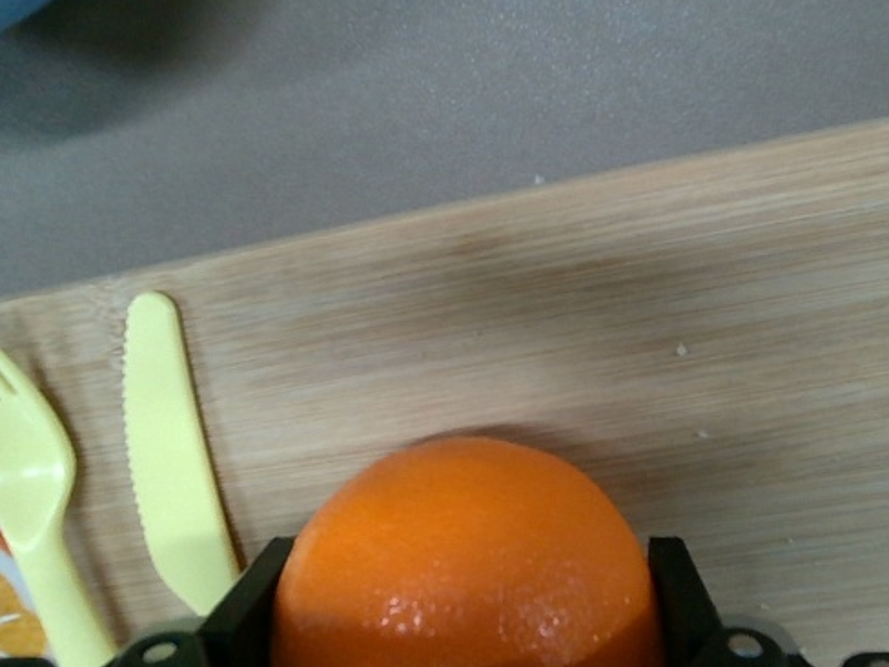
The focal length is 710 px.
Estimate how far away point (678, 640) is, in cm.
11.9
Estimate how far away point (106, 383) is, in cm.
16.5
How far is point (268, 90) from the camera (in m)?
0.16
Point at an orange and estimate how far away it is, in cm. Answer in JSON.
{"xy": [469, 584], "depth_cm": 11.4}
